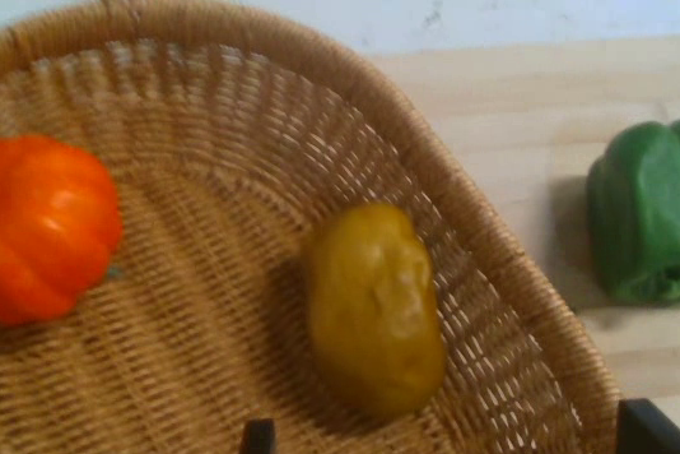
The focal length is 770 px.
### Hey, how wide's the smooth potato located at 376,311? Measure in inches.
2.1

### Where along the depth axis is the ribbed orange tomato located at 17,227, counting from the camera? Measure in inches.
12.1

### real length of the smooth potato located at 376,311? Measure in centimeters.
9.3

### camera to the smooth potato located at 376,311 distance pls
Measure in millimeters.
313

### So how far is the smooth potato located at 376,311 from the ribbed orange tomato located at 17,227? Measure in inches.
5.8

